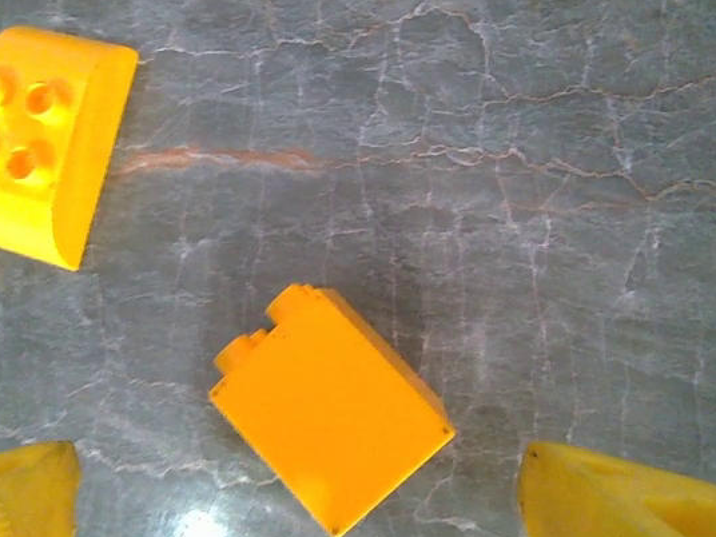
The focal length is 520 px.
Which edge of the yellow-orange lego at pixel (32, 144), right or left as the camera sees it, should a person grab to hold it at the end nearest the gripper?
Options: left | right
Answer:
right
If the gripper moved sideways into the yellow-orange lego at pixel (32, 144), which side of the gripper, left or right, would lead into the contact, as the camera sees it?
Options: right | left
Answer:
left
